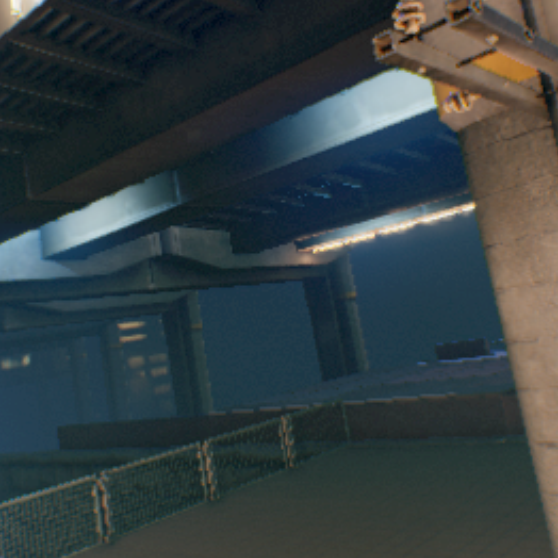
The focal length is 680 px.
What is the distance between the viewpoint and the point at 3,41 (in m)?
12.1

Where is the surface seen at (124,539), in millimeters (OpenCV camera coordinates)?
(-2681, 4416, 12074)

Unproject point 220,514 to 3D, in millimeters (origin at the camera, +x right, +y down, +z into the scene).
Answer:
(-1089, 4189, 12756)

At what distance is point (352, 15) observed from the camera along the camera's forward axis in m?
11.2

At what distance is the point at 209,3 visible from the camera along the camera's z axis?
11799mm

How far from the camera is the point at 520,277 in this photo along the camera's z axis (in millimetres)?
5515

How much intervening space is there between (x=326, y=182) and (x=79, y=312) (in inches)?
945

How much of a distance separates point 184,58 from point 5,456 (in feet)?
70.3

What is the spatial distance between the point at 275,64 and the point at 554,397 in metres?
8.71

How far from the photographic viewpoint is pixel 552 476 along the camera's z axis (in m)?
5.50

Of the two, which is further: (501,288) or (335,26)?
(335,26)

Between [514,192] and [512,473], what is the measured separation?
8113 mm

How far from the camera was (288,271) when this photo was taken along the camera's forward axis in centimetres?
4177

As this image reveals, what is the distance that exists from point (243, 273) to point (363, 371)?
971cm

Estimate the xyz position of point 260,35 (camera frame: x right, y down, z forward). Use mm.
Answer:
(-354, -4646, 12489)

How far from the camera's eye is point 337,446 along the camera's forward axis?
1746 centimetres

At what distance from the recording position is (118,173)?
670 inches

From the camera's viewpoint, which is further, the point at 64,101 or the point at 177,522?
the point at 64,101

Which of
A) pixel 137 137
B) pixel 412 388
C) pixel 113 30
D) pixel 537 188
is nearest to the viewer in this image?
pixel 537 188

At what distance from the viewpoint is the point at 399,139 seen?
18.6 meters

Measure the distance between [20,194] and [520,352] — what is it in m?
15.9

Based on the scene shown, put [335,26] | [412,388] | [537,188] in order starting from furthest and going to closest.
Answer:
[412,388], [335,26], [537,188]

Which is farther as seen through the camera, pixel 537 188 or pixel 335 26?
pixel 335 26
